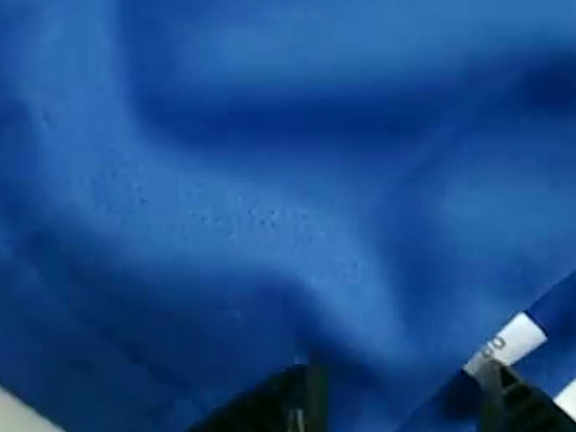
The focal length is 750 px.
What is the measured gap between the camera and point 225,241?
0.408 feet

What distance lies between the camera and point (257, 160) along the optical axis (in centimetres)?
12.7

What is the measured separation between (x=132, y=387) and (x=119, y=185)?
38 millimetres

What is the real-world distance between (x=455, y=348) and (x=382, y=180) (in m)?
0.031

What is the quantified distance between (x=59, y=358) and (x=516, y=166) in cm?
8.6

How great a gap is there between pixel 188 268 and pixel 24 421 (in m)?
0.043

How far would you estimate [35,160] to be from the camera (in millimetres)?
124

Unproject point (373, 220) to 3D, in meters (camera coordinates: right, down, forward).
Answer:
(0.015, 0.001, 0.129)

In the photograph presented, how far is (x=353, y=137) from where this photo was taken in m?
0.127

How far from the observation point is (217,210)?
125 mm

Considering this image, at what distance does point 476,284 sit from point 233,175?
45 millimetres

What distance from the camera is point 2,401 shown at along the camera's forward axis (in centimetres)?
13.4

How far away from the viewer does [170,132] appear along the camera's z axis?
0.414ft

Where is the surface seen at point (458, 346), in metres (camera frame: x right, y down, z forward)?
(0.029, 0.022, 0.125)

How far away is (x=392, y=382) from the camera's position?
12.8 cm

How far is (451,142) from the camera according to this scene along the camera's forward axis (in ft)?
0.414

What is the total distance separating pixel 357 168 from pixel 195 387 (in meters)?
0.049

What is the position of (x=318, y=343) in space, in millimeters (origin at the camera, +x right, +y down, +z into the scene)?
(5, 22, 128)
